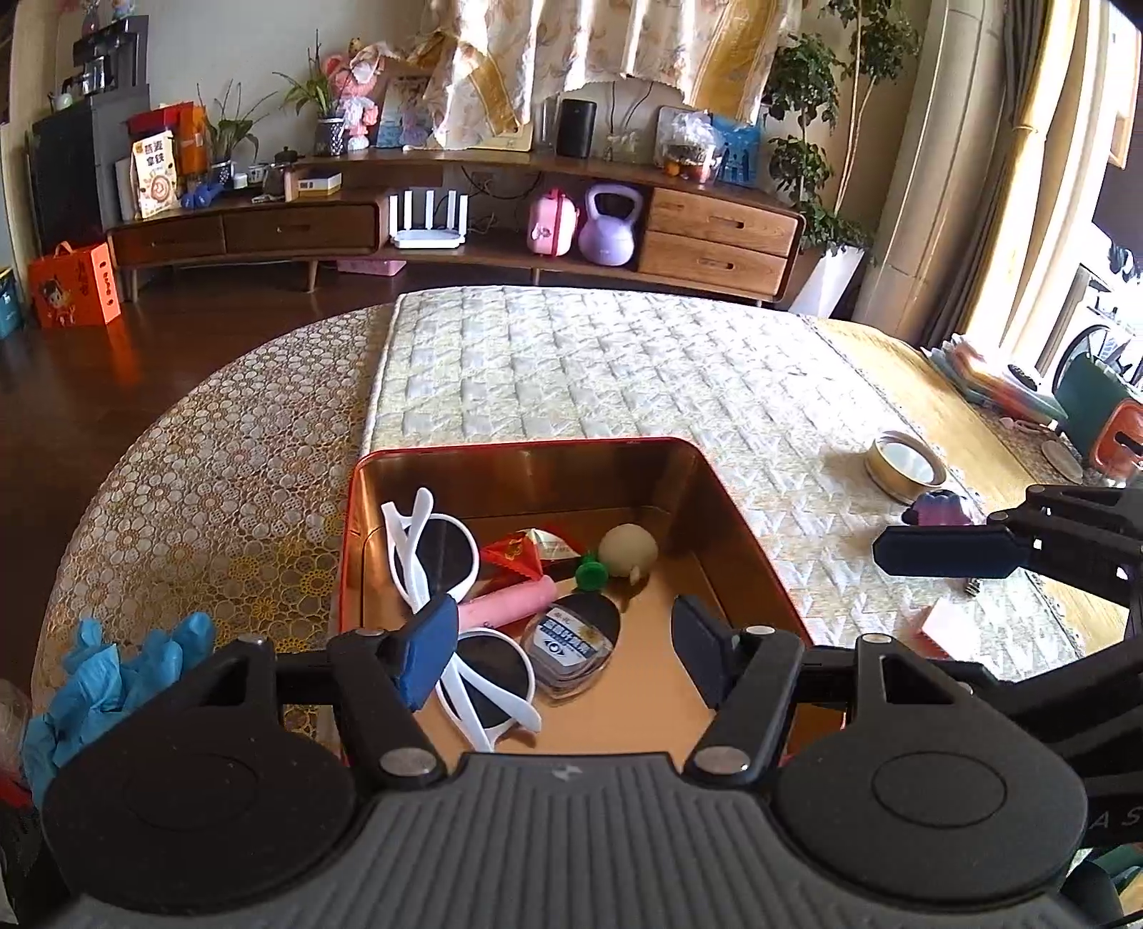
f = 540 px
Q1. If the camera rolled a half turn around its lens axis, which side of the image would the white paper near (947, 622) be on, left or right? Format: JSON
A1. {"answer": "left"}

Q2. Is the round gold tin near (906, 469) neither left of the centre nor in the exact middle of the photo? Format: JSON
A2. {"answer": "yes"}

